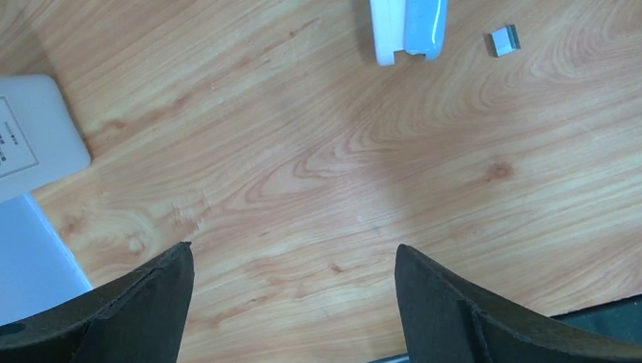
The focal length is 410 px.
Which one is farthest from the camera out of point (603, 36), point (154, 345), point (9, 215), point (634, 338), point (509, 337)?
point (9, 215)

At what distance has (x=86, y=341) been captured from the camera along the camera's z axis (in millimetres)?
68

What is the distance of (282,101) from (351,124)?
1.92 inches

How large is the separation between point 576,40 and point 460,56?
0.204 feet

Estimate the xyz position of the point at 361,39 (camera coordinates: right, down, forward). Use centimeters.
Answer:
(2.5, -8.7, 26.1)

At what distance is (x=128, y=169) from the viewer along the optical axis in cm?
31.6

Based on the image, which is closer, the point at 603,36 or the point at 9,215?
the point at 603,36

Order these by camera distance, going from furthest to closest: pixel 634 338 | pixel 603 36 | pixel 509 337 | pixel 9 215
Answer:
1. pixel 9 215
2. pixel 634 338
3. pixel 603 36
4. pixel 509 337

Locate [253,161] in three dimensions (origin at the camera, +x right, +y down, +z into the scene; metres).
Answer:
(-0.049, -0.014, 0.297)

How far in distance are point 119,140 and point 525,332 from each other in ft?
1.014

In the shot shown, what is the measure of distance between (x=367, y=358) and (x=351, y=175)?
0.156 meters

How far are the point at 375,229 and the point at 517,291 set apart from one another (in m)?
0.108

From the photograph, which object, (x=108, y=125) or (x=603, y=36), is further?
(x=108, y=125)

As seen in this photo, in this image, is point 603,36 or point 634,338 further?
point 634,338

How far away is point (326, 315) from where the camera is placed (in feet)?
1.071

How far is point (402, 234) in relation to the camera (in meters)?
0.295

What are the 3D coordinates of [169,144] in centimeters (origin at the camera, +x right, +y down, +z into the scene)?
(-11.3, -2.7, 30.3)

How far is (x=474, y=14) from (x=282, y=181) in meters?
0.159

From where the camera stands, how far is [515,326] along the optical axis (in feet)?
0.254

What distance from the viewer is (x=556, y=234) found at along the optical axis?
278 mm

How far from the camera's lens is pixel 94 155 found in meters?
0.316

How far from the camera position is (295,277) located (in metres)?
0.320

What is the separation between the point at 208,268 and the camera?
0.332m
